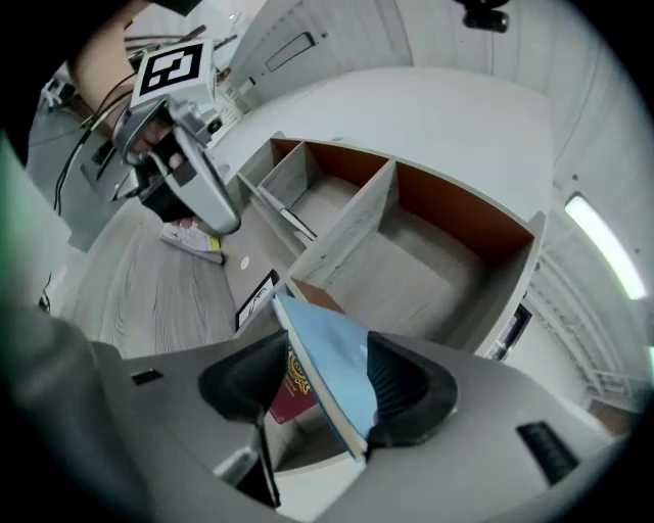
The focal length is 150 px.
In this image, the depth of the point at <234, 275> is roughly 21 inches.
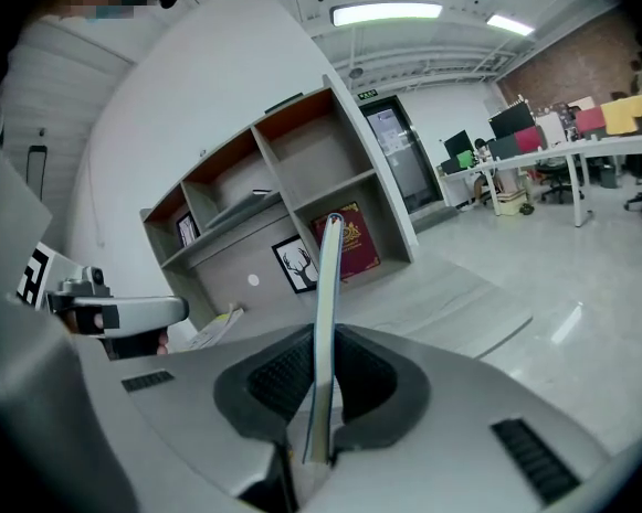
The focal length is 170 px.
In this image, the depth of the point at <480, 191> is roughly 84 inches.
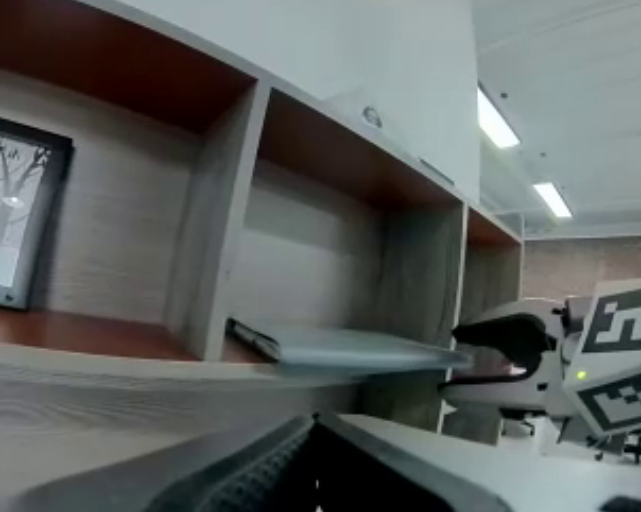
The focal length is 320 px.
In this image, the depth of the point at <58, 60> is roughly 7 inches.
